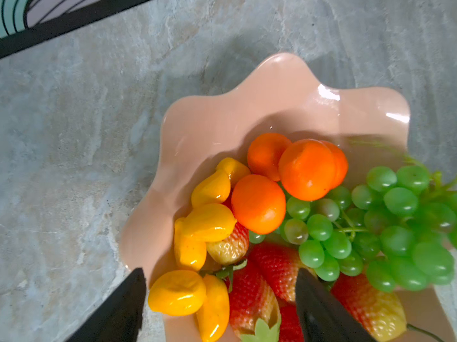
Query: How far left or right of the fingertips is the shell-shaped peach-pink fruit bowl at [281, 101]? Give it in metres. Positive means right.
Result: +0.055
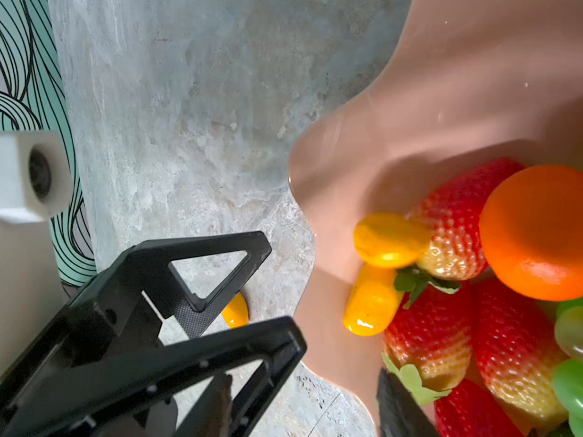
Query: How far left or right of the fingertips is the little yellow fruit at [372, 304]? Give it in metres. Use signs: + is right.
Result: +0.037
